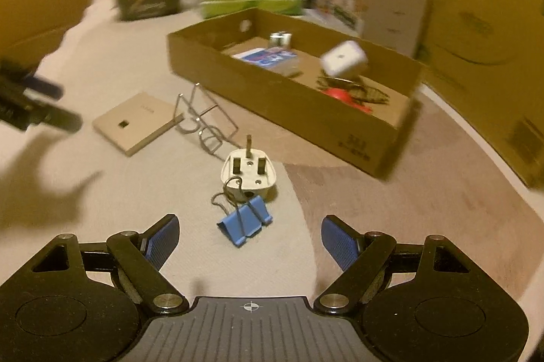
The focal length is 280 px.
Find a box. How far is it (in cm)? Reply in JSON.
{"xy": [359, 138], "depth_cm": 26.4}
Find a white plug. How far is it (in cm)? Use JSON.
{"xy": [248, 163], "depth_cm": 25.9}
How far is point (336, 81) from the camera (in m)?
0.400
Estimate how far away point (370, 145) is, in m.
0.260
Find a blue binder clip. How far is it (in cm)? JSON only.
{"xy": [242, 223], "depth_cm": 22.0}
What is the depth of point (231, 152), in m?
0.270
